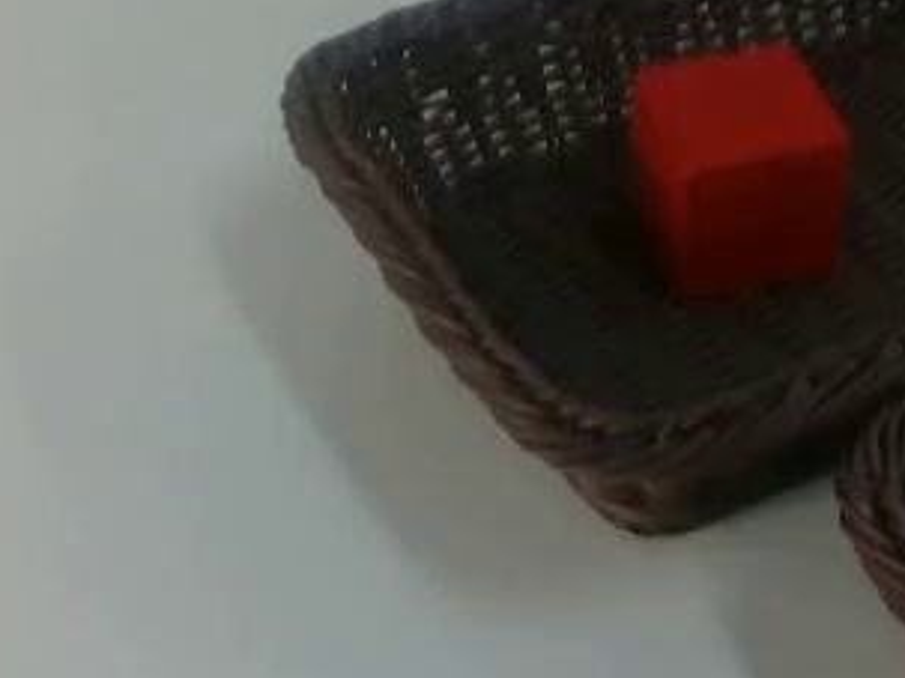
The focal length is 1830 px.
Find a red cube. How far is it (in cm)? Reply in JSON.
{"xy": [739, 141], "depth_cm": 50.7}
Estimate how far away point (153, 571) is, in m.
0.496
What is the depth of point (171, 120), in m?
0.624
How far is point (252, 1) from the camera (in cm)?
66.9
